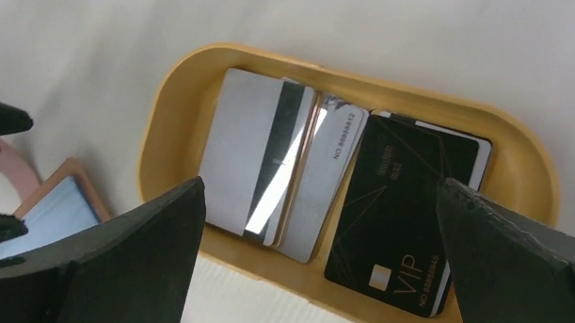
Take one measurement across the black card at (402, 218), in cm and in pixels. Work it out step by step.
Physical size ≈ 8.3 cm
Edges: (380, 299), (428, 129)
Size in pixels = √((428 - 380)² + (299 - 129)²) = 177 px
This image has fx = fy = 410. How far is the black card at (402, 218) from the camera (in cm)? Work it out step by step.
Distance = focal length · physical size / size in pixels = 410 · 8.3 / 177 = 19.2 cm
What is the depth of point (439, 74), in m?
0.206
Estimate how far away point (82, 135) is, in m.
0.273
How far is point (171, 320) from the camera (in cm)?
11.6
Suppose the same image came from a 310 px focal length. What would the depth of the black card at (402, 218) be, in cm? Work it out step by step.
Distance = focal length · physical size / size in pixels = 310 · 8.3 / 177 = 14.5 cm
